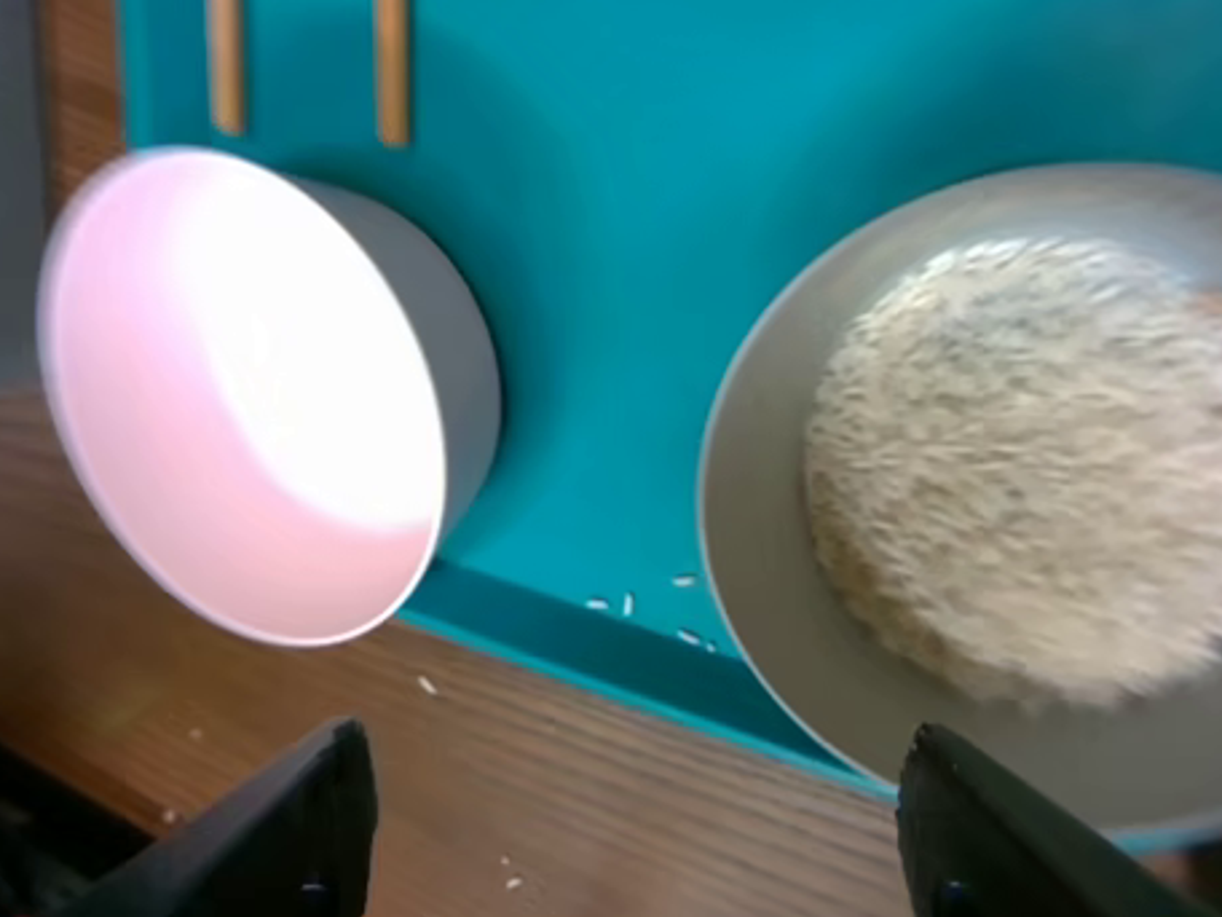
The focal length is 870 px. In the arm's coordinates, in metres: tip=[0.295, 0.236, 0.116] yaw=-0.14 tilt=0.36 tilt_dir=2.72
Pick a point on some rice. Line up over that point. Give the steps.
Rice: at (1065, 435)
Where the gripper would land: (801, 464)
Gap right in the image ≈ 0.051 m
Gap up in the image ≈ 0.010 m
Image right, in the arm's axes = (cos(yaw), sin(yaw)) = (cos(-0.14), sin(-0.14)) = (0.990, -0.140)
Image up, in the arm's axes = (-sin(yaw), cos(yaw)) = (0.140, 0.990)
Move = gap right × image right + gap up × image up = 0.051 × (0.990, -0.140) + 0.010 × (0.140, 0.990) = (0.052, 0.003) m
New position = tip + move = (0.295, 0.236) + (0.052, 0.003) = (0.347, 0.239) m
Length of the move = √(0.052² + 0.003²) = 0.052 m
Lined up before the move (within 0.02 m)? 0.052 ≥ 0.02, so no
